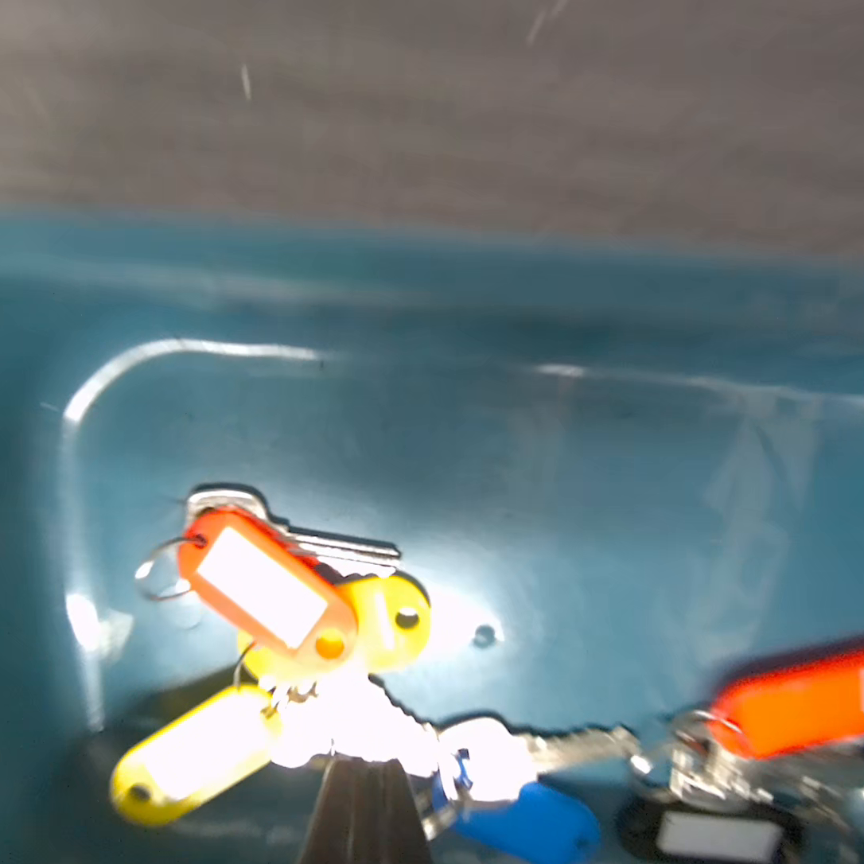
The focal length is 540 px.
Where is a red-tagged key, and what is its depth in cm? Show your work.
Location: (831, 699)
Edges: (809, 663), (829, 744)
Apparent span = sqrt((829 - 809)^2 + (744 - 663)^2) = 83 px
Actual span: about 2.0 cm
Distance = focal length * actual span / apparent span = 540 * 2.0 / 83 = 13.0 cm
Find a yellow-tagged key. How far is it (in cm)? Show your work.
Location: (211, 749)
Edges: (116, 808), (271, 709)
Apparent span = sqrt((271 - 116)^2 + (808 - 709)^2) = 184 px
Actual span: about 5.1 cm
Distance = focal length * actual span / apparent span = 540 * 5.1 / 184 = 15.0 cm
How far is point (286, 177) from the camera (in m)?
0.110
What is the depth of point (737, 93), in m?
0.100
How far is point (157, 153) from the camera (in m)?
0.110
